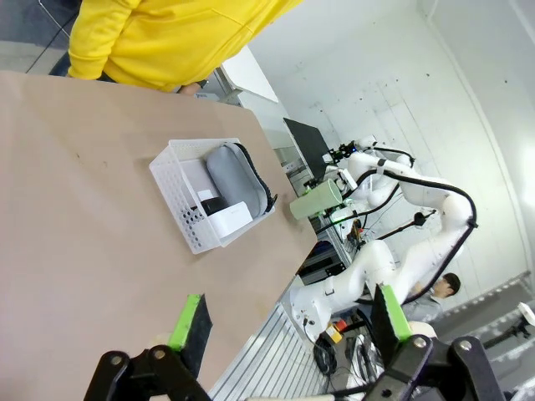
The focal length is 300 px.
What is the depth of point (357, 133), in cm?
282.3
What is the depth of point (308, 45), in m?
2.584
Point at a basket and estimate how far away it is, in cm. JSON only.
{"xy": [179, 170], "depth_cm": 51.3}
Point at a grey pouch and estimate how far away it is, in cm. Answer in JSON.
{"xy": [238, 183], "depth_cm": 70.0}
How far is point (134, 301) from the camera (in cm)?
39.7
